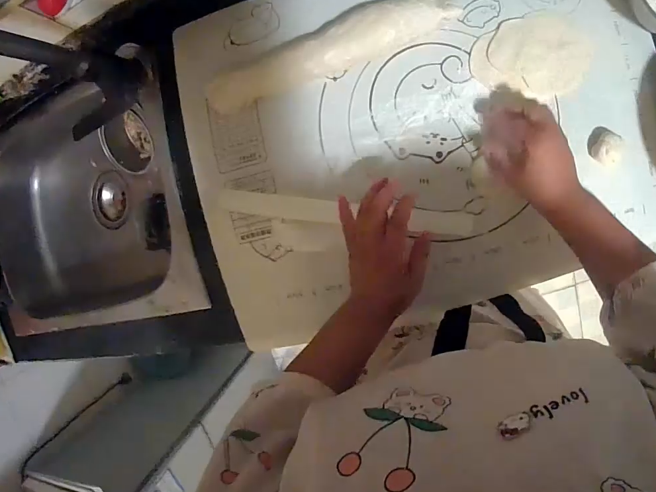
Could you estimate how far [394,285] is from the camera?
0.397 m

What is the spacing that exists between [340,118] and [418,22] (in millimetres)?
144

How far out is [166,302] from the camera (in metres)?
0.531

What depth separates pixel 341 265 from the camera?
495 mm

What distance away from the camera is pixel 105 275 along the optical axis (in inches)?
26.54

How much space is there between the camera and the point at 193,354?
115.5cm

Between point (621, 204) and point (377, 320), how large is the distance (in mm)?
352

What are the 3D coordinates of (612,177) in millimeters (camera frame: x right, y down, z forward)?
(358, -80, 419)

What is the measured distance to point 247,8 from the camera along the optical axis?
0.459 meters

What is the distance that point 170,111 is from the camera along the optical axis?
19.28 inches

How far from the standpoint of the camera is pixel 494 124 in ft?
1.340

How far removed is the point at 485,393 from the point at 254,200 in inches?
13.49

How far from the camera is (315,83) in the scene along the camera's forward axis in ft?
1.483

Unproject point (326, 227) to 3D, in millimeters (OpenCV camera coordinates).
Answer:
(-2, -21, 482)

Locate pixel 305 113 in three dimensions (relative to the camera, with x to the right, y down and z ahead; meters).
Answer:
(-0.030, -0.155, 0.465)
